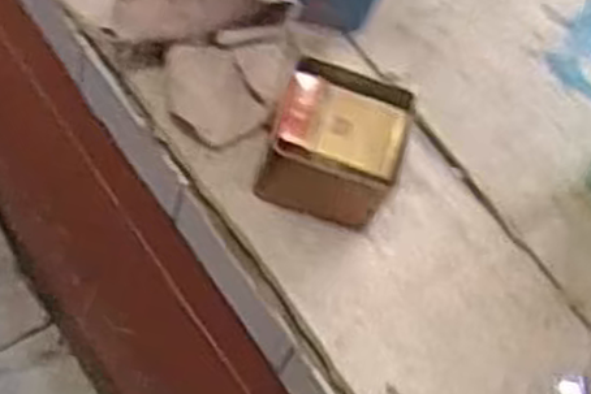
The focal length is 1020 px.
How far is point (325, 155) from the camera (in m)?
0.736
